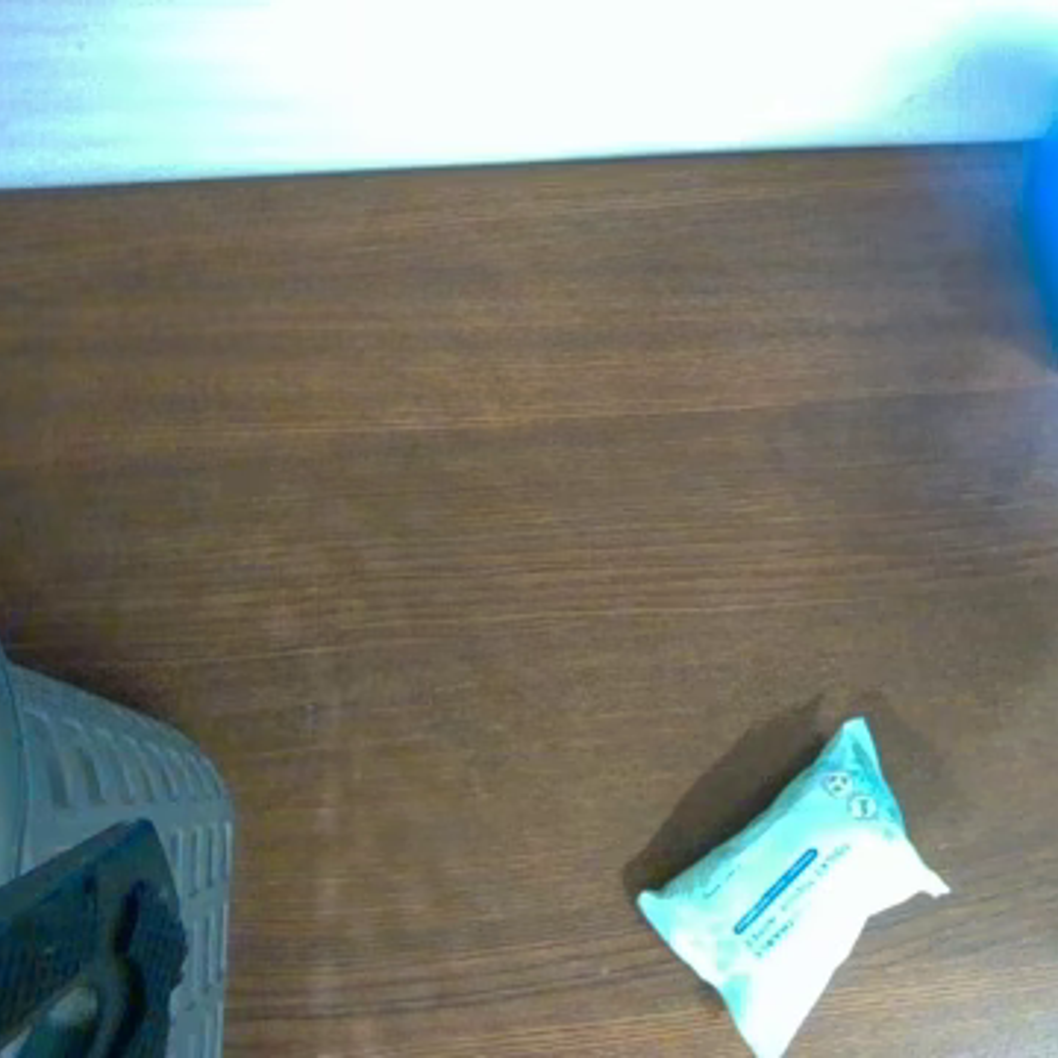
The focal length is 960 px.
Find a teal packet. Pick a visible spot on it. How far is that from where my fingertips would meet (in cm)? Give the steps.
Where the fingertips would meet: at (642, 869), depth ~ 9.5 cm
Teal packet: at (759, 915), depth ~ 41.6 cm
Forward = object depth - fingertip depth = 41.6 - 9.5 = 32.1 cm
Right of the fingertips ~ 4.8 cm
Down from the fingertips ~ 13.4 cm
Straight-line distance = sqrt(forward**2 + right**2 + down**2) = sqrt(32.1**2 + 4.8**2 + 13.4**2) = 35.1 cm
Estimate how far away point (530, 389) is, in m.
0.491
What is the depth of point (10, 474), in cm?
46.3
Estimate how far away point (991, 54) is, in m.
0.466
